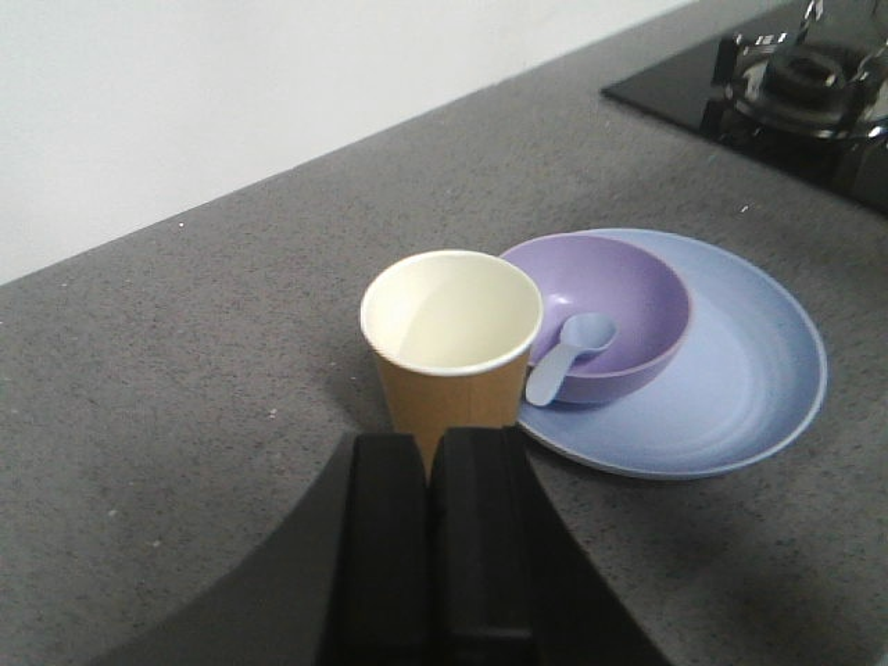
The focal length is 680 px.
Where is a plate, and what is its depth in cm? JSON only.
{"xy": [741, 389], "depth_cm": 43.4}
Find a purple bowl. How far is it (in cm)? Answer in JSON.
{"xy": [584, 274], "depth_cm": 48.6}
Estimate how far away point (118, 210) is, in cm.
59.7
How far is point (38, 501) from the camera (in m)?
0.407
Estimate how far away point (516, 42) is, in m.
0.785
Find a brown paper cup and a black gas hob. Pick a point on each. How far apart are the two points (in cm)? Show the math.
Brown paper cup: at (451, 318), depth: about 38.0 cm
Black gas hob: at (711, 90), depth: about 74.5 cm
Offset in the image plane: about 37.9 cm
Depth offset = 74.5 - 38.0 = 36.5 cm
Total distance = sqrt(offset in the image plane^2 + depth offset^2) = sqrt(37.9^2 + 36.5^2) = 52.6 cm
